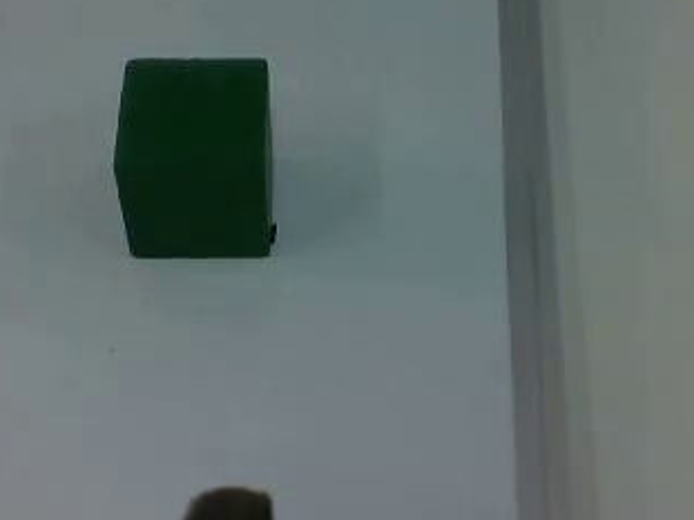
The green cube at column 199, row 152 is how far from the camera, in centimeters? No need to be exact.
43cm.
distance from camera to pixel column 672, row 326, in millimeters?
452mm.
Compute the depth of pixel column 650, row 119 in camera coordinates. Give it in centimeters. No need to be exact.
51cm.
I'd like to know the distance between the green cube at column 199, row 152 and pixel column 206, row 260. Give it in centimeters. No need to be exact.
5cm.
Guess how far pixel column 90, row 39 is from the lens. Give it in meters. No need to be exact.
0.54m.
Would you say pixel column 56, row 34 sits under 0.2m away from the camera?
No.
